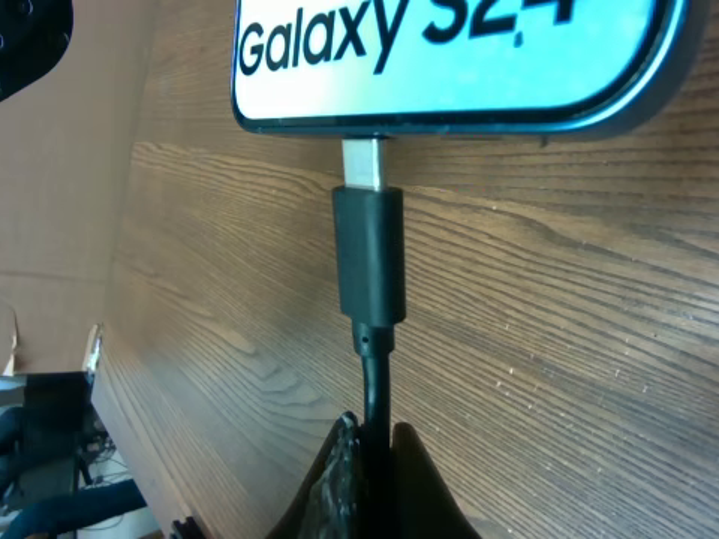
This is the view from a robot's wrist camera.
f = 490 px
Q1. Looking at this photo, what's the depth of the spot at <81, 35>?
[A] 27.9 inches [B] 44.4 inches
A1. A

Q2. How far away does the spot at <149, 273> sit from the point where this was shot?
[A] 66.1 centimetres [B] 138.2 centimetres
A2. A

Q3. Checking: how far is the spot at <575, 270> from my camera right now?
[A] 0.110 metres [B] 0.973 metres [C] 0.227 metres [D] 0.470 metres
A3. C

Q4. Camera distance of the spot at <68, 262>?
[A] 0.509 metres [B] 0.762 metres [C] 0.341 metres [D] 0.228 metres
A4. B

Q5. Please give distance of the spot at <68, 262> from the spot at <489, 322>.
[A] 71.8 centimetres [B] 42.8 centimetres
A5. A

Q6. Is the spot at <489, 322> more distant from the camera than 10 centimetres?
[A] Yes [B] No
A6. A

